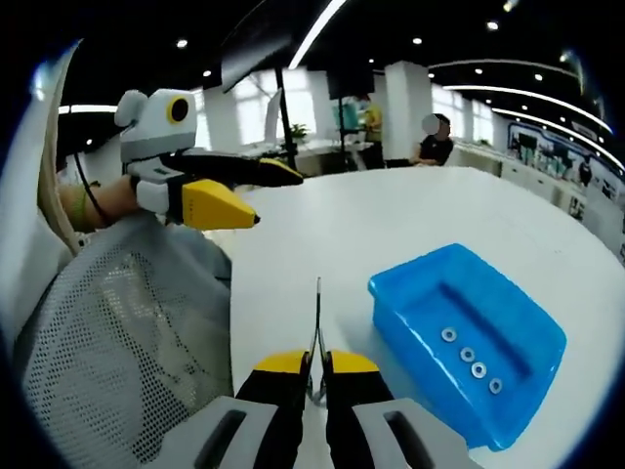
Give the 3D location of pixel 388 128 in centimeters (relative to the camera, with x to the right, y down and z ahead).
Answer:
(151.7, -253.9, 355.3)

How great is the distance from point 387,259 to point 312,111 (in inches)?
167.35

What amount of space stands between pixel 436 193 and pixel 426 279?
1.298ft

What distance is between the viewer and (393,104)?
9.938ft

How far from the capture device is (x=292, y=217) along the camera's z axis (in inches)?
16.44

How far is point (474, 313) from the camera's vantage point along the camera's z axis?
0.519 ft

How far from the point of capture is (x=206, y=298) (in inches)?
8.20

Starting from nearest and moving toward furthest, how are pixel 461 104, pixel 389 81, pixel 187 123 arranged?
1. pixel 187 123
2. pixel 389 81
3. pixel 461 104

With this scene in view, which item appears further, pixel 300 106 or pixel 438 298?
pixel 300 106

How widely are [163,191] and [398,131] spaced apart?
4233 mm

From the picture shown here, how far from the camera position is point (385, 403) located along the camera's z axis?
0.169 feet

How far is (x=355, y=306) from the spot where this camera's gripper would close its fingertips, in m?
0.089

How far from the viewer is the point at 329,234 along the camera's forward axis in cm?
33.7

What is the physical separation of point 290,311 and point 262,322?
0.033 m

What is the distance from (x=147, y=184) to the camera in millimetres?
95

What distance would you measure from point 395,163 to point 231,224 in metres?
2.438

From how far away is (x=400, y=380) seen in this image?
0.130 metres

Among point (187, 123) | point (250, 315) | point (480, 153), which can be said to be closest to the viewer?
point (187, 123)

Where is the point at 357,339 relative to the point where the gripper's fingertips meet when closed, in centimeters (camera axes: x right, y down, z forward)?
(3.5, 1.9, 4.6)

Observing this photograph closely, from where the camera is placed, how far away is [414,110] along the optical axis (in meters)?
2.779

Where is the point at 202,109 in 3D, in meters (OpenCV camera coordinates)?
(-2.173, -2.722, 2.859)

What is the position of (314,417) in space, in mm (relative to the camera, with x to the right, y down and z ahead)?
(0, 122, 115)

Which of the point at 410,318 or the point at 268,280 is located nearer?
the point at 410,318

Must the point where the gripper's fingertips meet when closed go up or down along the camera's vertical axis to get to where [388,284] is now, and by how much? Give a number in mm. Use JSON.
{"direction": "up", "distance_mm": 33}

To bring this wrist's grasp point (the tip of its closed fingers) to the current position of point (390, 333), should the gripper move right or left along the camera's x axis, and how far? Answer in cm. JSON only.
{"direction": "right", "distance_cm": 5.6}

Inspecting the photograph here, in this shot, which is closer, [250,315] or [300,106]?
[250,315]

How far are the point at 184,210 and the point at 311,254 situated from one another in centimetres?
20.7
